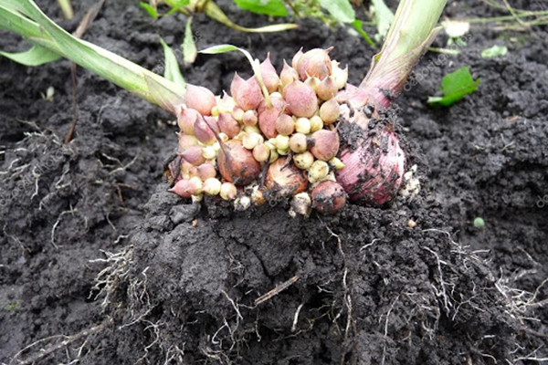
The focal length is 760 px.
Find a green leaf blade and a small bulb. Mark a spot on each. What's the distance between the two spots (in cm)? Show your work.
Green leaf blade: at (172, 66), depth: about 49.9 cm
Small bulb: at (300, 99), depth: about 39.1 cm
Offset in the image plane: about 8.7 cm
Depth offset = 49.9 - 39.1 = 10.8 cm
Straight-line distance = sqrt(offset in the image plane^2 + depth offset^2) = sqrt(8.7^2 + 10.8^2) = 13.9 cm
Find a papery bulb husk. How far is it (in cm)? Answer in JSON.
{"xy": [373, 169], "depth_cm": 40.6}
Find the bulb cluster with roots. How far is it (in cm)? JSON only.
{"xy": [282, 141], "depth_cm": 39.0}
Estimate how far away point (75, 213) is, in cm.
48.8
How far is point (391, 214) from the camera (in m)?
0.419
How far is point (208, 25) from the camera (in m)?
0.579
